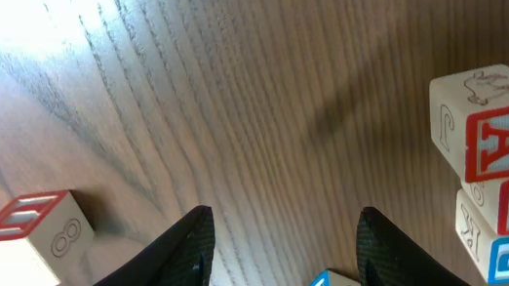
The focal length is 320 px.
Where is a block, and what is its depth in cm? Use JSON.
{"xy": [495, 109], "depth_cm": 9.9}
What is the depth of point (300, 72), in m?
0.13
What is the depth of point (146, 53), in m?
0.12
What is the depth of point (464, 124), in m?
0.10
